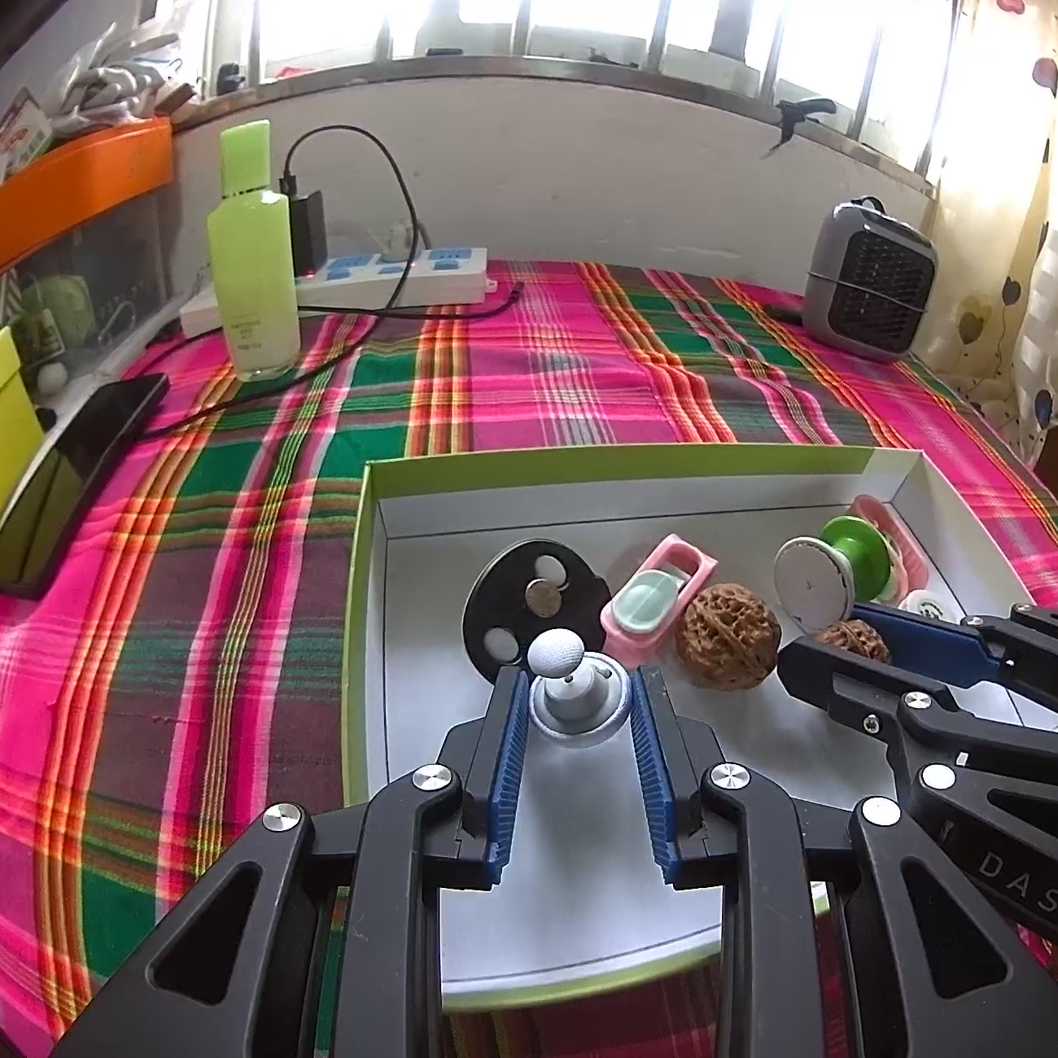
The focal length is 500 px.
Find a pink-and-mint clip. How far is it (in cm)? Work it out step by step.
Location: (652, 601)
Endpoints: (626, 582), (677, 618)
Span in pixels = √((677 − 626)² + (618 − 582)²) = 62 px
Real span ≈ 1.8 cm
Depth = focal length × real span / span in pixels = 500 × 1.8 / 62 = 14.5 cm
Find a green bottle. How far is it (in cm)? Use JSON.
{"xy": [250, 244], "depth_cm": 18.3}
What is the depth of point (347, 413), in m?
0.22
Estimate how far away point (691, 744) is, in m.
0.09
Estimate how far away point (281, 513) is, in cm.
17.3
